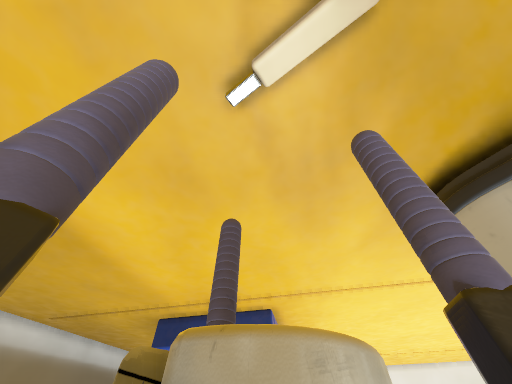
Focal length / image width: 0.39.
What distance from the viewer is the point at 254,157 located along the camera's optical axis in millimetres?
384

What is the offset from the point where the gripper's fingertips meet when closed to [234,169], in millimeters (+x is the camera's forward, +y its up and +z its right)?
(263, 20, -40)

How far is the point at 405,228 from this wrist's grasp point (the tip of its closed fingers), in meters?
0.09

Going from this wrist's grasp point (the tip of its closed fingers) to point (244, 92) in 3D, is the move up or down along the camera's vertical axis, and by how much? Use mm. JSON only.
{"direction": "up", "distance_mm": 110}

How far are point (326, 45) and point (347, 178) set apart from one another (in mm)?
241

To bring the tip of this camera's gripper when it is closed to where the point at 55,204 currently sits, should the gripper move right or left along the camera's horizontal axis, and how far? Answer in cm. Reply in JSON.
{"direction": "left", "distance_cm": 3.6}

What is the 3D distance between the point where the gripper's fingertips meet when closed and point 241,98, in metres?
0.18

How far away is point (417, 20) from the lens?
25.4cm

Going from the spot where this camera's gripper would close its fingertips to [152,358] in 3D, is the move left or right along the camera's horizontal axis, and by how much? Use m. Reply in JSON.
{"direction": "left", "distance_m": 0.024}

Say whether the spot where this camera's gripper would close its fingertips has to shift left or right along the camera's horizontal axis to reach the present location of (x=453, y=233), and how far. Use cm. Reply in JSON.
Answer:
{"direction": "right", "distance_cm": 6.2}

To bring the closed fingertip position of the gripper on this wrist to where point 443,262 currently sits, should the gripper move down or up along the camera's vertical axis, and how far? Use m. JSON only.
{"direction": "down", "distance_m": 0.044}

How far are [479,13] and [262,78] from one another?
0.27m

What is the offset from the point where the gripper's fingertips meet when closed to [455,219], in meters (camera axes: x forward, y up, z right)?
(-0.068, -0.032, 0.067)

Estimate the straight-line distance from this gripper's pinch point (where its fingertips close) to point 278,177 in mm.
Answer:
283

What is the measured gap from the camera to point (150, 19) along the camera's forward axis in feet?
0.81

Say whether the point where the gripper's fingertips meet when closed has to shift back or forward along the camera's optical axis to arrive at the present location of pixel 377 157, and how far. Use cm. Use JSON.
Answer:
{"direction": "back", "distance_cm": 3.7}

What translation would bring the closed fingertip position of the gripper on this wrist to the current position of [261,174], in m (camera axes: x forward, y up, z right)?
(0.273, 0.012, 0.011)

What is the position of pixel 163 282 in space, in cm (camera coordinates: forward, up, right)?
(73.4, -31.3, -32.0)

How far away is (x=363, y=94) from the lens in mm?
312

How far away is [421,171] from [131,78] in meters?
0.50
